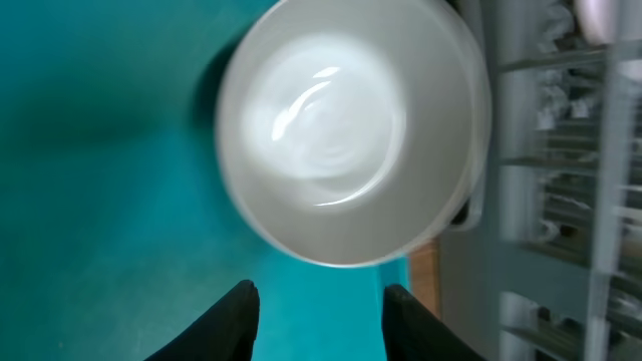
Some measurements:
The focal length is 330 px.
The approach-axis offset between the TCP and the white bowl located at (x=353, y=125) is 4 in.
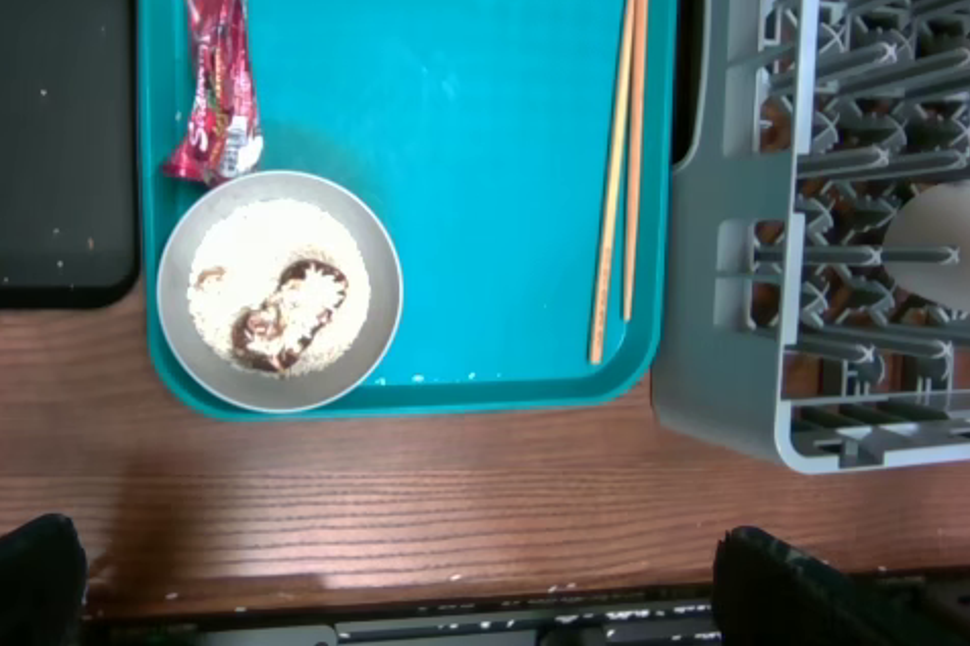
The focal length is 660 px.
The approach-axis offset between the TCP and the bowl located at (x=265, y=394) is 9 in.
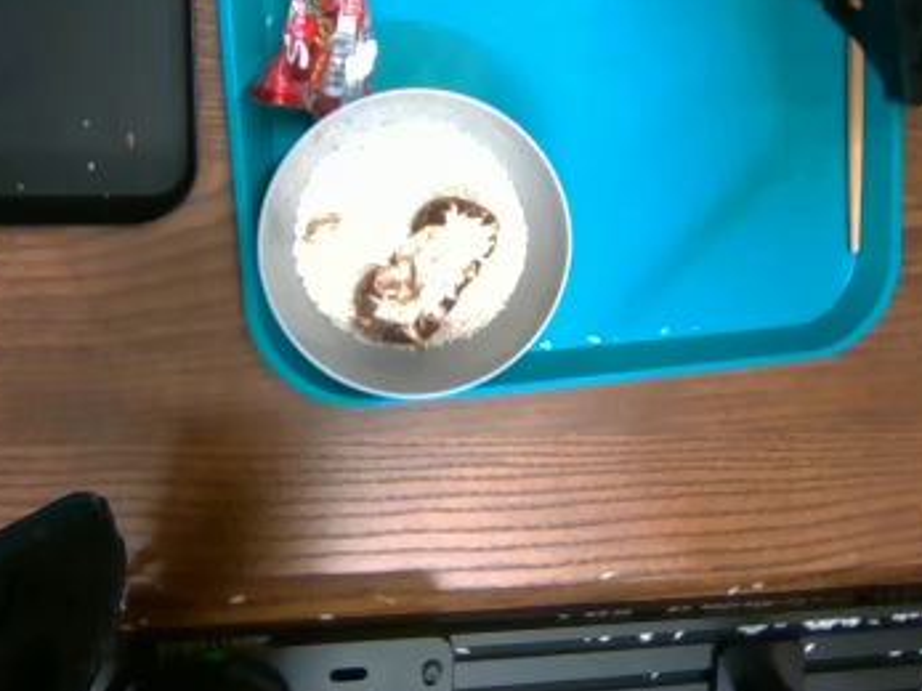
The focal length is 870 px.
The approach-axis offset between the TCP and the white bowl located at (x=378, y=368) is 9 in.
